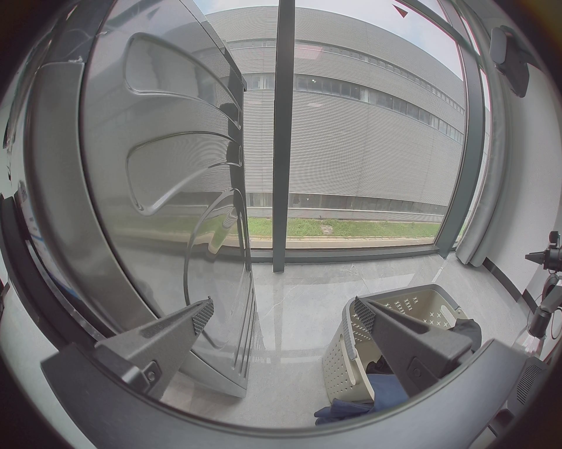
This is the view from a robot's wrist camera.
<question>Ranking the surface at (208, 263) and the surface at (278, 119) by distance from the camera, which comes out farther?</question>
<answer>The surface at (278, 119) is the more distant one.</answer>
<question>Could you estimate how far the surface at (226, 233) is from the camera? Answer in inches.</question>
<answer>Roughly 10.0 inches.</answer>
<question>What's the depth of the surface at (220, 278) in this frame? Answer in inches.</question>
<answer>8.8 inches.</answer>
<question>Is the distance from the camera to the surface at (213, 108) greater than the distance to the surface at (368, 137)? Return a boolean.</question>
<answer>false</answer>
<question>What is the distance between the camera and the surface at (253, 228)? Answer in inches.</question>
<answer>The camera is 35.7 inches from the surface at (253, 228).</answer>
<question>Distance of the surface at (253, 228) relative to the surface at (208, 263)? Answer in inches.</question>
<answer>Roughly 28.6 inches.</answer>
